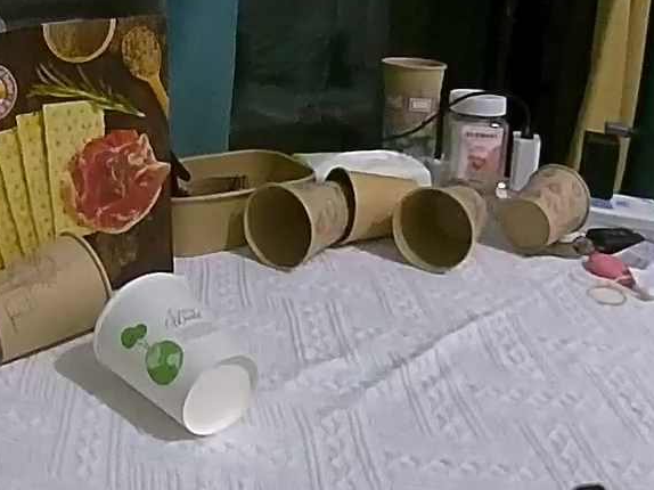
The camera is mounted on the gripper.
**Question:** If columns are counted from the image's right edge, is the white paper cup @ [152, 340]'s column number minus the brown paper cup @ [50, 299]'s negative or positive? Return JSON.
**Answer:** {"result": "negative"}

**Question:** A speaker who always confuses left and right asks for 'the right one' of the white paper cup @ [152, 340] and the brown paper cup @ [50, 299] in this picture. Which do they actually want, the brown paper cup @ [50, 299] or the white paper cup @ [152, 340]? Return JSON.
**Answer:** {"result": "the brown paper cup"}

